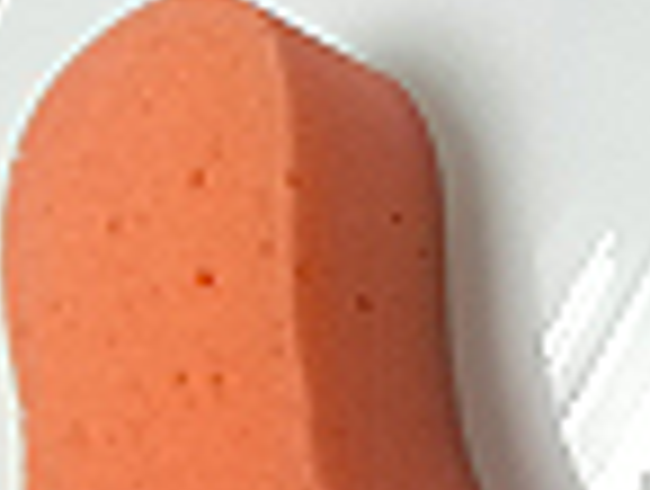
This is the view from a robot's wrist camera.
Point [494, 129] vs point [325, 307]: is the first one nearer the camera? No
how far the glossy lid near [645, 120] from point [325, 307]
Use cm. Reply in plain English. The Euclidean distance from the glossy lid near [645, 120] to point [325, 307] measures 9.1 centimeters.
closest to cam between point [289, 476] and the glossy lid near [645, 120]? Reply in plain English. Of point [289, 476] and the glossy lid near [645, 120], the shallower in depth is point [289, 476].
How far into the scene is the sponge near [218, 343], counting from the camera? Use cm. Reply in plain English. In camera coordinates, the sponge near [218, 343] has a depth of 17.6 centimeters.
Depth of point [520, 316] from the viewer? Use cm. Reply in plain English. The distance from the camera to point [520, 316] is 19.8 centimeters.
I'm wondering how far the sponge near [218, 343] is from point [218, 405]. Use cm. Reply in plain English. The straight-line distance between point [218, 405] and the sponge near [218, 343] is 1.3 centimeters.
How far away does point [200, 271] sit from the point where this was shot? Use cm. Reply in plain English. From the viewpoint of this photo, point [200, 271] is 18.4 centimeters away.
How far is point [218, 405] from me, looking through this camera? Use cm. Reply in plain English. The camera sees point [218, 405] at a depth of 17.2 centimeters.
